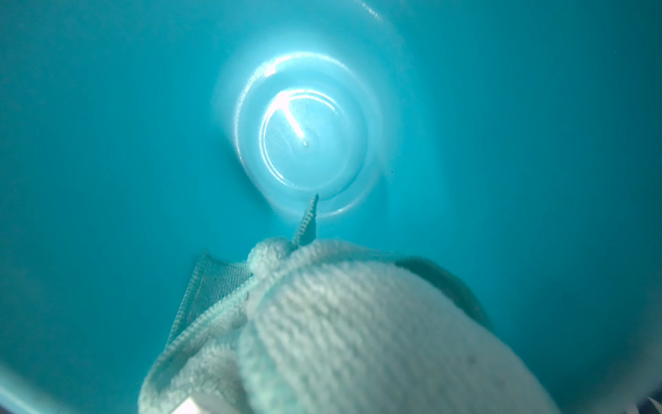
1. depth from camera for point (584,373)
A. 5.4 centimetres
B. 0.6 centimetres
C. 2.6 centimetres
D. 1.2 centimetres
A.
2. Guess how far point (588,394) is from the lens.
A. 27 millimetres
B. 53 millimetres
B.
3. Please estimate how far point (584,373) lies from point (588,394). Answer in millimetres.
4 millimetres
